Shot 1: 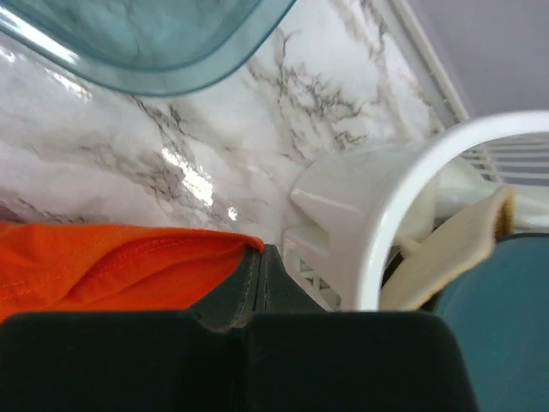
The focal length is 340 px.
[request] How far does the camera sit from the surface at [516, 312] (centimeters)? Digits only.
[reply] 24.6
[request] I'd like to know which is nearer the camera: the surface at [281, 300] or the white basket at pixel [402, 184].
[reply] surface at [281, 300]
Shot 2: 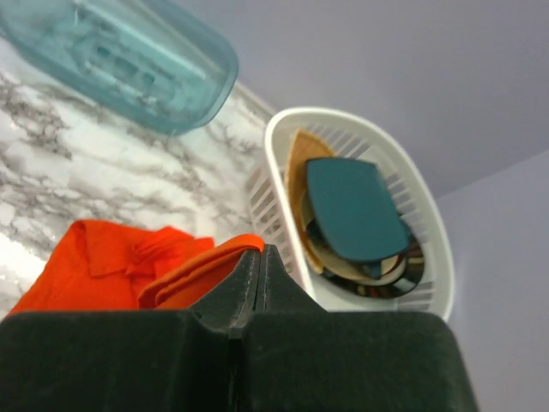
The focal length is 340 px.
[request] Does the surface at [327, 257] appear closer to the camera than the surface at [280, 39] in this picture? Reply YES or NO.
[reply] YES
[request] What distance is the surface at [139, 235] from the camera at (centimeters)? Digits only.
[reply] 50.9
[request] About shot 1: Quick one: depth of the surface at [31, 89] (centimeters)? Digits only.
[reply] 22.2
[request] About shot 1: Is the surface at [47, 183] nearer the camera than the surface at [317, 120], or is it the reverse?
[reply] surface at [47, 183]
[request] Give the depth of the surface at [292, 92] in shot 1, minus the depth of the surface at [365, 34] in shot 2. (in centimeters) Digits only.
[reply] -26.7
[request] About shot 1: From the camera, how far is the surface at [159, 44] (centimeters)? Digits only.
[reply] 24.4
